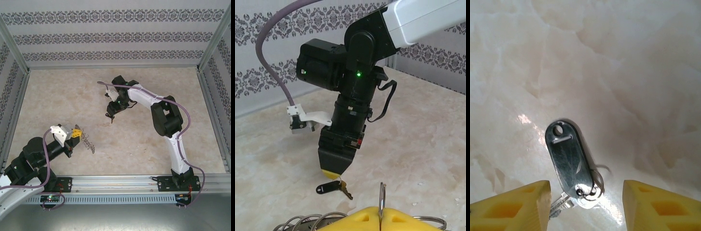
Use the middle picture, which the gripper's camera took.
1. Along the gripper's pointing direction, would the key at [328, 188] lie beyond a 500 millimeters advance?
No.
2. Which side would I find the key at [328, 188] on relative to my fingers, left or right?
Left.
